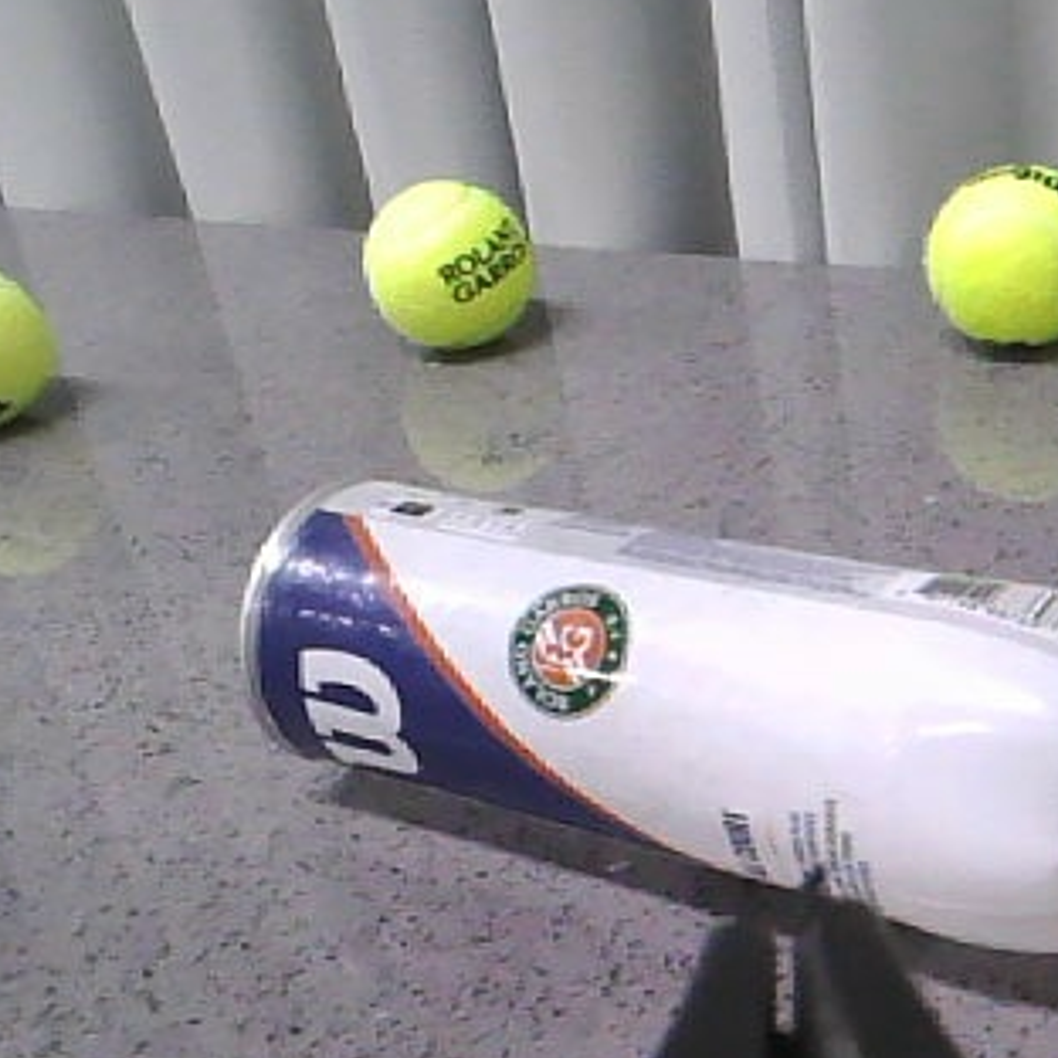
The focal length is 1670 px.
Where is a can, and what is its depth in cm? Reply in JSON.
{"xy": [917, 744], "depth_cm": 31.4}
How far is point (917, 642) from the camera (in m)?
0.324
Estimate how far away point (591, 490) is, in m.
0.567
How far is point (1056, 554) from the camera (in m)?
0.496
